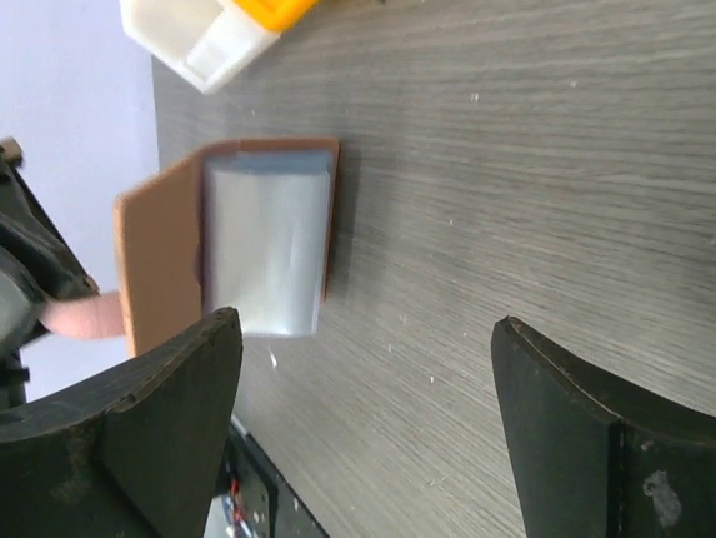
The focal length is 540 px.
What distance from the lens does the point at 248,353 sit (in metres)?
0.480

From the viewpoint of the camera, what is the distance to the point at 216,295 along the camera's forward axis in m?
0.286

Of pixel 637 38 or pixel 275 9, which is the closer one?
pixel 637 38

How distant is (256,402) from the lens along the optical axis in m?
0.476

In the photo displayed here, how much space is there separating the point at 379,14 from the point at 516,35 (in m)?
0.087

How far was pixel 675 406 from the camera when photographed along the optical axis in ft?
0.271

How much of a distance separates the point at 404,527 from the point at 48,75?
61.2cm

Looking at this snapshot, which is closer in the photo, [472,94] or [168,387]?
[168,387]

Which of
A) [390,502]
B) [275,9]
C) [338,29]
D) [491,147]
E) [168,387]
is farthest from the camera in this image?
[390,502]

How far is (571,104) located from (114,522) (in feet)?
0.554

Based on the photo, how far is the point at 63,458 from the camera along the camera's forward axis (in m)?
0.066

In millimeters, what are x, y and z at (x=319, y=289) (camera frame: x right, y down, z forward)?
(-22, 12, 305)

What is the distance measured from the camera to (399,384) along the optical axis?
0.284 meters

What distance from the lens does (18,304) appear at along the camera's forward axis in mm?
190

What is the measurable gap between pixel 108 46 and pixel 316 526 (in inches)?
22.64

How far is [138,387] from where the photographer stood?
91 mm

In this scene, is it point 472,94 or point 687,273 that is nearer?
point 687,273

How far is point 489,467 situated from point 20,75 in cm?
64.4

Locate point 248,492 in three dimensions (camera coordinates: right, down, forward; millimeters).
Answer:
(-101, 205, 500)

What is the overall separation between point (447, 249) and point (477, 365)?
52mm

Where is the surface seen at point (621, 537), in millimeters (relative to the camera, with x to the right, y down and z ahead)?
(36, 36, 71)

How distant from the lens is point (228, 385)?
0.137m

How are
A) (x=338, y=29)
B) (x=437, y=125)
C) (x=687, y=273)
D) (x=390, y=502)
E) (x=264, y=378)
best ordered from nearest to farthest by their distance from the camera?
1. (x=687, y=273)
2. (x=437, y=125)
3. (x=338, y=29)
4. (x=390, y=502)
5. (x=264, y=378)
